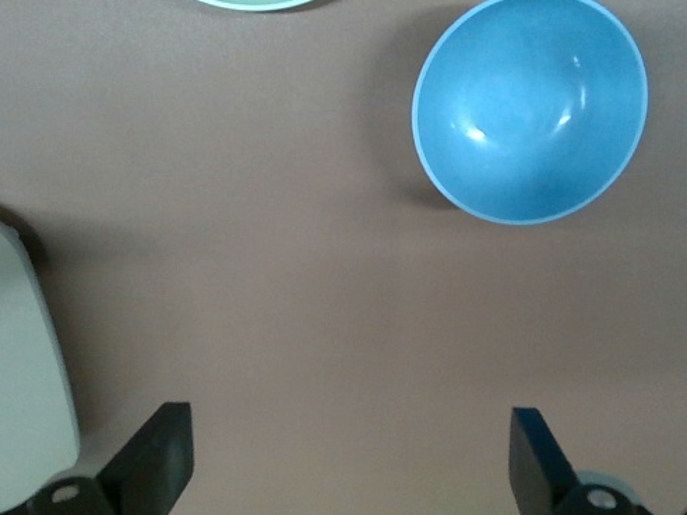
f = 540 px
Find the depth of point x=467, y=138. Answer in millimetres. 353mm
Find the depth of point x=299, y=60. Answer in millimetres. 351mm
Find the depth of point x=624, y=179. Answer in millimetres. 368mm
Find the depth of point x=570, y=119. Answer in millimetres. 336mm
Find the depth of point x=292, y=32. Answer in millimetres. 343mm
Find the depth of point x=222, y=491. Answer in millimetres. 514mm
